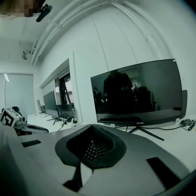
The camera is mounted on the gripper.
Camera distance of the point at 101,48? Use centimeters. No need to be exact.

59 centimeters.

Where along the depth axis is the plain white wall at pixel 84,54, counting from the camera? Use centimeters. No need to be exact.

68 centimeters.

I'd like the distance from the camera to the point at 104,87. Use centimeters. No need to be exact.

40 centimeters.

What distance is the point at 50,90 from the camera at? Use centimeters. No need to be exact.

150 centimeters.

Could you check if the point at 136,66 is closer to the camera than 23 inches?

Yes.

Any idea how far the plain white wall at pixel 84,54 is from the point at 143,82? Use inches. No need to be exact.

31 inches.

